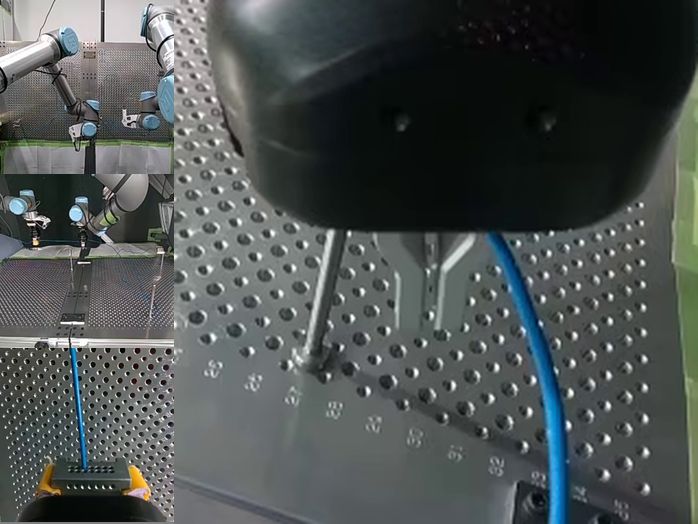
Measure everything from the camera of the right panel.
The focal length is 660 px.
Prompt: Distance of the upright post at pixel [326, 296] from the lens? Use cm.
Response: Roughly 28.5 cm

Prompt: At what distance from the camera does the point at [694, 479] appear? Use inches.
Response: Roughly 13.1 in

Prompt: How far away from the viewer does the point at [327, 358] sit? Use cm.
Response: Roughly 32.3 cm

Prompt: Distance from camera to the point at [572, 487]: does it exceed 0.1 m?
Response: Yes

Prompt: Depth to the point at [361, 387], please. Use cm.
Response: Roughly 31.8 cm

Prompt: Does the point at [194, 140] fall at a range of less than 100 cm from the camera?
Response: Yes

